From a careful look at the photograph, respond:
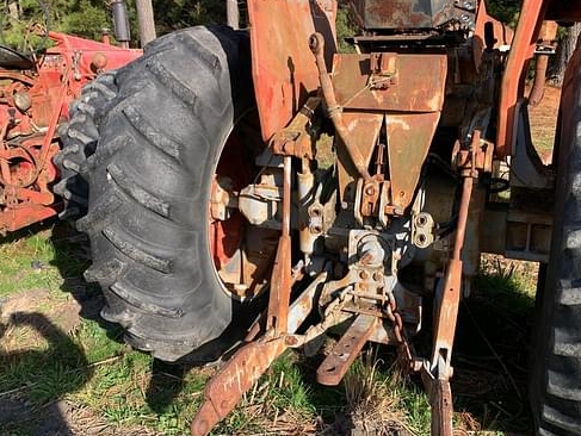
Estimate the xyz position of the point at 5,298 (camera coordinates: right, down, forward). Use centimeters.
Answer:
(-192, 54, 424)

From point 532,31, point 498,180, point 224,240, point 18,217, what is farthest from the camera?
point 18,217

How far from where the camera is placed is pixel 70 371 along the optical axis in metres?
3.29

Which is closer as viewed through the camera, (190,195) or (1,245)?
(190,195)

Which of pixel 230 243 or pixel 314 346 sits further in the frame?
pixel 230 243

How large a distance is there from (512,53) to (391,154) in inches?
23.8

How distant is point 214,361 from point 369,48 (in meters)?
1.76

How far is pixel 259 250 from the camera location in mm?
3425

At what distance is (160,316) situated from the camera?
270 centimetres

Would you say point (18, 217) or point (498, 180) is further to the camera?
point (18, 217)

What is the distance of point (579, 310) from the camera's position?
6.05ft

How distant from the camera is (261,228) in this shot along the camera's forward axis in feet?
11.1

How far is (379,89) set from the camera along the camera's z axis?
8.29 ft

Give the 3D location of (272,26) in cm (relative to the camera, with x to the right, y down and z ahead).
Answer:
(-7, -81, 263)

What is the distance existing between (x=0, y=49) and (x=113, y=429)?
4.20 m

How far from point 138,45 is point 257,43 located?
16444 millimetres

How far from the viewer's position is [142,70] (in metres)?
2.67

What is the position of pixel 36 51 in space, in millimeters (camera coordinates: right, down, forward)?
(-2414, -1583, 5990)

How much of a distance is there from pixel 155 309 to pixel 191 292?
0.18 meters

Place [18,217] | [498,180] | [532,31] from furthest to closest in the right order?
[18,217] > [498,180] > [532,31]

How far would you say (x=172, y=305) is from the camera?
2.69 meters

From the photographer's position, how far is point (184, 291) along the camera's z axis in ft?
8.94

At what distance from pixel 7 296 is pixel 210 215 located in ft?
6.76
